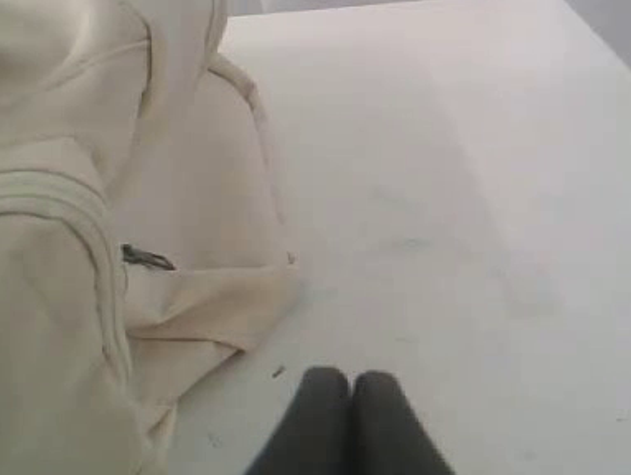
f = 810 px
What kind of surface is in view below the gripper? A plain white tabletop
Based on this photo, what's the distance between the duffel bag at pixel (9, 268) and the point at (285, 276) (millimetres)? 182
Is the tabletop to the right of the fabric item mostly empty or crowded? Empty
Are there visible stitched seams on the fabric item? Yes, it has seams
